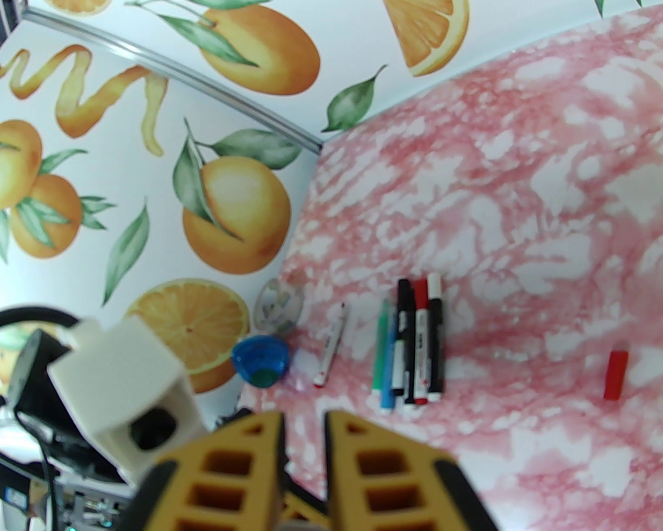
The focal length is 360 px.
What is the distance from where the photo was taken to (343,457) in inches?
2.62

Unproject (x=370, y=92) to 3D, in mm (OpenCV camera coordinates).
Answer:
(83, -343, 655)

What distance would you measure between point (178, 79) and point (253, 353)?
64.6 centimetres

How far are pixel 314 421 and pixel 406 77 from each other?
59.8 cm

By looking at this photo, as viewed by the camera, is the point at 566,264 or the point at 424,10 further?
the point at 424,10

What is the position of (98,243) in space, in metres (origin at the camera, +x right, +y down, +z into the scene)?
(-0.489, -0.041, 0.636)

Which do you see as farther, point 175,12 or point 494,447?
point 175,12

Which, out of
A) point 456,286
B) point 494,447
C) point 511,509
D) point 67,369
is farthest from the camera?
point 456,286

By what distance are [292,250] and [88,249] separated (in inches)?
17.58

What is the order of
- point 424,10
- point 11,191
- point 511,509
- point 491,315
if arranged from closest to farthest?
point 511,509, point 491,315, point 424,10, point 11,191

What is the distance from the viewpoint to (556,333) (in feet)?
0.855

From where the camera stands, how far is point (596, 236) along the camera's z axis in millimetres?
251

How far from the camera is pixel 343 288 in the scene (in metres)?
0.559

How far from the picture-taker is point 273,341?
588mm

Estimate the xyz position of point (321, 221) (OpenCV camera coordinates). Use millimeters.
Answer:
(-20, -87, 705)

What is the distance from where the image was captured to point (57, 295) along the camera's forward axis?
58.3 centimetres

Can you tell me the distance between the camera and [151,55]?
653 millimetres

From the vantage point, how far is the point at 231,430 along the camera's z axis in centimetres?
7.5

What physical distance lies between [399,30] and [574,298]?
0.470m

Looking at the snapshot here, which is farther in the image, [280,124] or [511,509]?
[280,124]

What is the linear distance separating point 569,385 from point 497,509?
0.409 feet

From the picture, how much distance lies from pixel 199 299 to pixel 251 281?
5.22 inches

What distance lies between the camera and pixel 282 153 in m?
0.868
